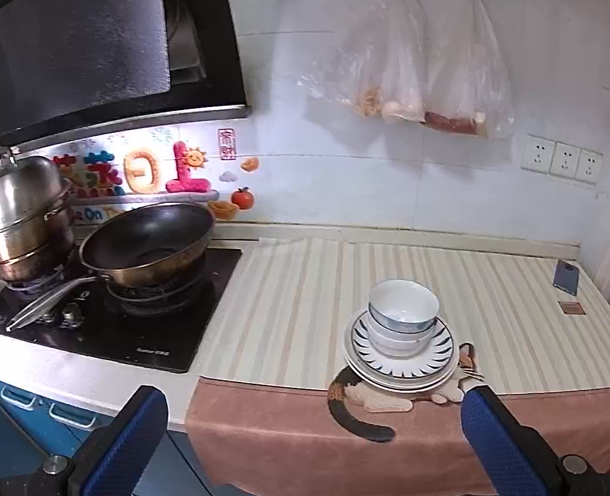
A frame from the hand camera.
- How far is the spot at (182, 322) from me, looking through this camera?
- About 0.67 m
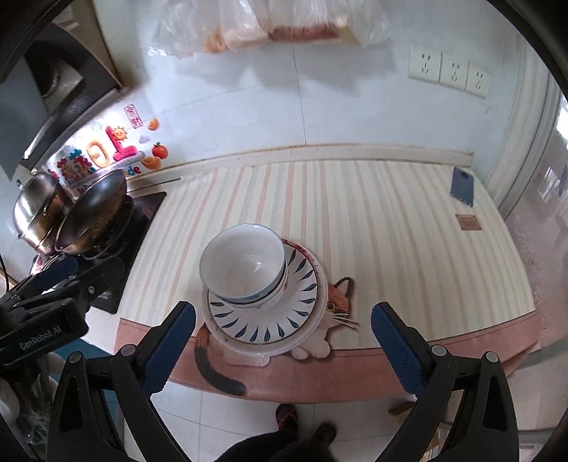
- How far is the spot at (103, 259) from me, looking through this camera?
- About 0.46 m
